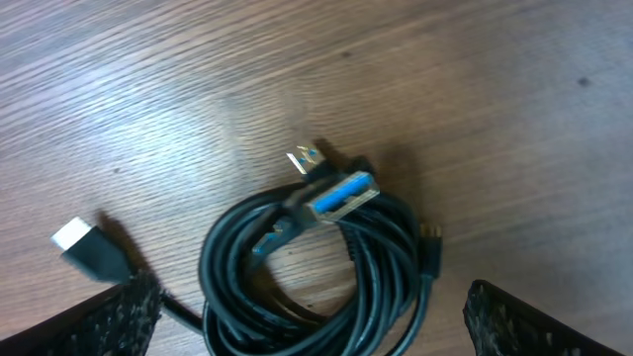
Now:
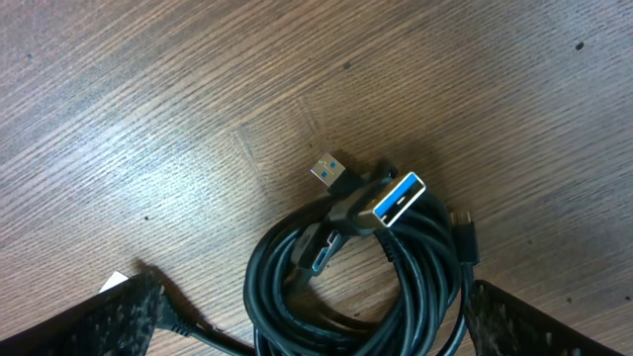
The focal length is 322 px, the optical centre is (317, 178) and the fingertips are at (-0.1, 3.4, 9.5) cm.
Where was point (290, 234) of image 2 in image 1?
[250, 214]
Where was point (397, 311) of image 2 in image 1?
[348, 310]
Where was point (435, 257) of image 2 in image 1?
[396, 264]
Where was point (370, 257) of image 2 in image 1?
[334, 252]
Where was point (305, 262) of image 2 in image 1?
[249, 242]
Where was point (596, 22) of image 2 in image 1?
[604, 59]
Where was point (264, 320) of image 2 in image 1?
[215, 296]
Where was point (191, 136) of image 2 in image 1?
[175, 96]
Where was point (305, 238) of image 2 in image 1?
[259, 220]
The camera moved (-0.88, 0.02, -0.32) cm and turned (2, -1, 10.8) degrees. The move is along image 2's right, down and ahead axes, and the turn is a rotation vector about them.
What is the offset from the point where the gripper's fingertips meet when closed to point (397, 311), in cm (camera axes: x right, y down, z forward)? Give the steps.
In image 1: (348, 310)
Lens distortion: small
Corrected for the turn = (348, 310) rotated by (-2, 1, -10.8) degrees = (380, 315)
Shift in x = 380 - 397 = -17 px
Pixels from centre = 380 - 317 = 63 px
Depth = (focal length * move right - pixels from centre * move ahead) / shift = (322 * (-0.88) - 63 * (-0.32)) / (-17) = (-283.36 - (-20.16)) / (-17) = -263.2 / (-17) = 15.5 cm
Right of the camera = (x - centre x) * depth / focal length = (397 - 317) * 15.5 / 322 = 3.9 cm
Down from the camera = (y - centre y) * depth / focal length = (311 - 178) * 15.5 / 322 = 6.4 cm
Offset = (right, down, depth) - fingertips = (3.9, 6.4, 15.5) - (-0.1, 3.4, 9.5) = (4.0, 3.0, 6.0) cm
Between the fingers? no
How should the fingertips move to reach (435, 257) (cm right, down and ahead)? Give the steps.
In image 1: (396, 264)
Lens distortion: small
Corrected for the turn = (396, 264) rotated by (-2, 1, -10.8) degrees = (419, 259)
Shift in x = 419 - 435 = -16 px
Pixels from centre = 419 - 317 = 102 px
Depth = (focal length * move right - pixels from centre * move ahead) / shift = (322 * (-0.88) - 102 * (-0.32)) / (-16) = (-283.36 - (-32.64)) / (-16) = -250.72 / (-16) = 15.7 cm
Right of the camera = (x - centre x) * depth / focal length = (435 - 317) * 15.7 / 322 = 5.8 cm
Down from the camera = (y - centre y) * depth / focal length = (257 - 178) * 15.7 / 322 = 3.9 cm
Offset = (right, down, depth) - fingertips = (5.8, 3.9, 15.7) - (-0.1, 3.4, 9.5) = (5.9, 0.5, 6.2) cm
Between the fingers? no
